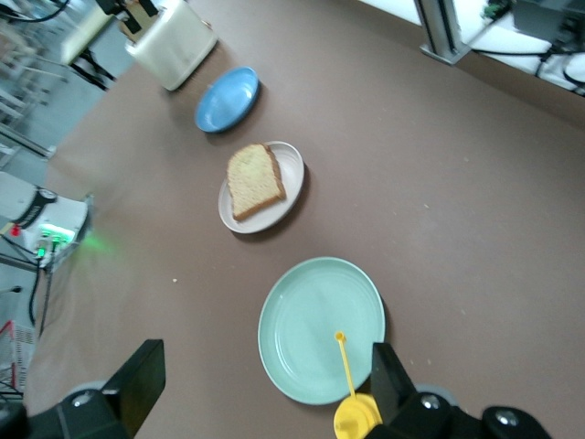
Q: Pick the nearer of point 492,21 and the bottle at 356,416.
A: bottle at 356,416
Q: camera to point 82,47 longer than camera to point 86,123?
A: Yes.
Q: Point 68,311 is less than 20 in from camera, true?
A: No.
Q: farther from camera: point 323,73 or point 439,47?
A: point 323,73
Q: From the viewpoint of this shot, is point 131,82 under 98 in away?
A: Yes.
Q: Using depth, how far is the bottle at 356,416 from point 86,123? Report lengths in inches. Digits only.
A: 63.3
